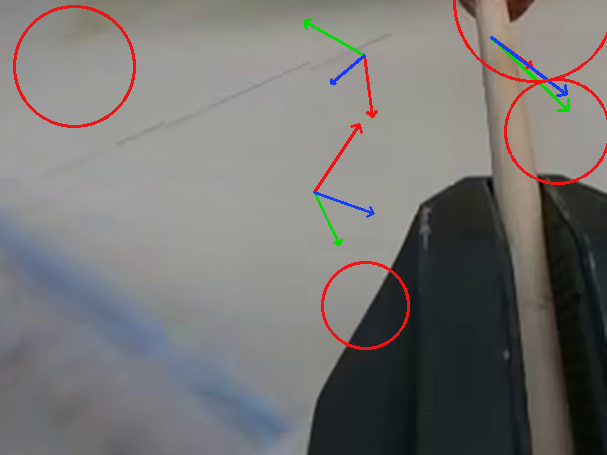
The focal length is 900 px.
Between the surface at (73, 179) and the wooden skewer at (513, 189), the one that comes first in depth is the wooden skewer at (513, 189).
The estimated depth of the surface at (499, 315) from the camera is 7 cm.
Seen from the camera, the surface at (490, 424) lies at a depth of 6 cm.
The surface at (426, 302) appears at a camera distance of 7 cm.
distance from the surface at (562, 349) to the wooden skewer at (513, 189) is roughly 2 cm
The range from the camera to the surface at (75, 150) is 37 cm.
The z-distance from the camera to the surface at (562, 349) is 7 cm.
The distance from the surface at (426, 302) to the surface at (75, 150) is 31 cm.
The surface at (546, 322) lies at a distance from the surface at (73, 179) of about 30 cm.
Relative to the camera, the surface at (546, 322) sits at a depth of 8 cm.
